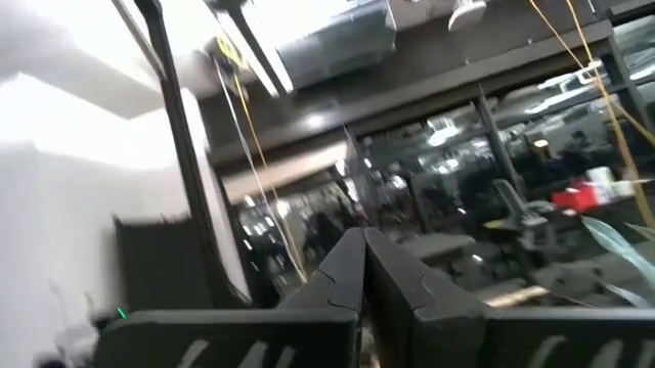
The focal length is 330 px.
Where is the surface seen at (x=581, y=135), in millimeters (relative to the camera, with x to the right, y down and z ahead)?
(2939, -578, 3885)

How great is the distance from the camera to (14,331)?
2.33 metres

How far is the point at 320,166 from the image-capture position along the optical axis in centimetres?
400.4

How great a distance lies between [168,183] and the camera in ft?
12.32

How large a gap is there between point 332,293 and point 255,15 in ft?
7.43

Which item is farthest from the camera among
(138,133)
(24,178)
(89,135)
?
(138,133)

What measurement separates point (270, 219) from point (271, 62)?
6.497 feet

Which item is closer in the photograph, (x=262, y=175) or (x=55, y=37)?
(x=55, y=37)

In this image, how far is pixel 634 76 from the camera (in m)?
3.87

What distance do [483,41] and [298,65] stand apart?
7.507ft

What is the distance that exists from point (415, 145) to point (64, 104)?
3635 millimetres

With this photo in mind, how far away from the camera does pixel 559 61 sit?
13.058ft

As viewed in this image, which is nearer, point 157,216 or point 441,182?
point 157,216

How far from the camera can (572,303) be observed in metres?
0.73

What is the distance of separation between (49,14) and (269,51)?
64.93 inches

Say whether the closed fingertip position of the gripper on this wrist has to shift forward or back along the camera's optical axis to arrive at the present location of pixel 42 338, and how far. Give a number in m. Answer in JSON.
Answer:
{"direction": "forward", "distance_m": 2.301}

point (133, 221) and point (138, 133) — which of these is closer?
point (133, 221)

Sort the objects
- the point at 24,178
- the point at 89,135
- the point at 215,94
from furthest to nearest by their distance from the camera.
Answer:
1. the point at 215,94
2. the point at 89,135
3. the point at 24,178

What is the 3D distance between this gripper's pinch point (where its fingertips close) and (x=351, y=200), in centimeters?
383.6

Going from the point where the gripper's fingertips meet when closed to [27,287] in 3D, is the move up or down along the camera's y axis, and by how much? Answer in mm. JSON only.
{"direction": "down", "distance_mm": 744}

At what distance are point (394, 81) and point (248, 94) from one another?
1820mm

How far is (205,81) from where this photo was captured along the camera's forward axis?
13.402 ft

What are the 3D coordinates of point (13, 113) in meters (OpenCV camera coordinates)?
(-2.573, -0.567, 2.647)

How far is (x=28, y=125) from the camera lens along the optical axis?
2706 millimetres

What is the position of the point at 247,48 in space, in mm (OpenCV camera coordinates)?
(-589, -931, 2267)

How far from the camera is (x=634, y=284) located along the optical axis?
9.153 ft

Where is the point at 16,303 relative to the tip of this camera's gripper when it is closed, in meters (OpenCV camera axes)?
(-2.282, 0.836, 2.253)
